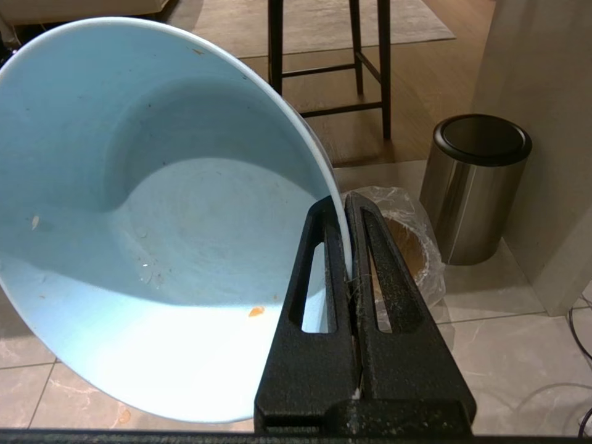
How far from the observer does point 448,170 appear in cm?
84.7

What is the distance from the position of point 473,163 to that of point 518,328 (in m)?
0.383

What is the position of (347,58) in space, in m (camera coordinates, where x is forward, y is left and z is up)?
(2.028, -0.263, 0.837)

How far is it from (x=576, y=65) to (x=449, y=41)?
5.305 feet

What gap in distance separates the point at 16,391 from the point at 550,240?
1190 millimetres

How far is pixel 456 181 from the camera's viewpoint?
84.8 centimetres

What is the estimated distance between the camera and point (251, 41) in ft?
7.348

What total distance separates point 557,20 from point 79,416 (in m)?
1.222

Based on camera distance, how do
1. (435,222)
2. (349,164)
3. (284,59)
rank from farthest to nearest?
(284,59) > (349,164) > (435,222)

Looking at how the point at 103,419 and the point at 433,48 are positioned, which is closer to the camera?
the point at 103,419

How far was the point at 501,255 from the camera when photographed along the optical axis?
0.997m

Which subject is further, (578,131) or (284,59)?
(284,59)

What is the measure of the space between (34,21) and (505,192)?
254.4 cm

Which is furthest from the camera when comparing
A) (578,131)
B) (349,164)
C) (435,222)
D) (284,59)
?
(284,59)

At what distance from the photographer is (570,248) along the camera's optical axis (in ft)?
2.554

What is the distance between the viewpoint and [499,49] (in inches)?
37.33

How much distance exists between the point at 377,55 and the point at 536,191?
1.441 meters

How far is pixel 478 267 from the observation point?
3.212ft

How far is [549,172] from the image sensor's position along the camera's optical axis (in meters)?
0.818

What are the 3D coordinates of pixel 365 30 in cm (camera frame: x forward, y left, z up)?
(228.9, -40.1, 110.9)

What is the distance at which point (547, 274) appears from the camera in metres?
0.862

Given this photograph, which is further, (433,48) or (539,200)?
(433,48)

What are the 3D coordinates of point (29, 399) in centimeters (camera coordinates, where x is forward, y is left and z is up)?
(84.1, 55.6, -37.1)
